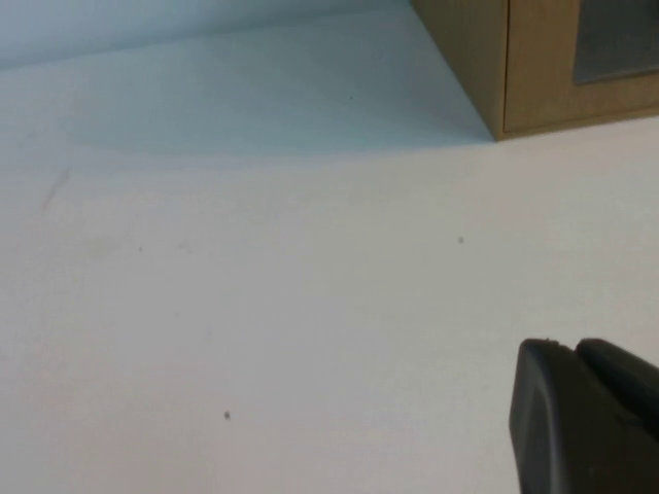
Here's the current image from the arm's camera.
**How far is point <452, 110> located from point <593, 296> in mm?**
222 mm

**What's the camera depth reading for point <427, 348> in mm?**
308 mm

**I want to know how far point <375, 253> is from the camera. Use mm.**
370 mm

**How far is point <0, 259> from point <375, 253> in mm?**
248 mm

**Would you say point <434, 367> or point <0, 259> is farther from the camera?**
Point <0, 259>

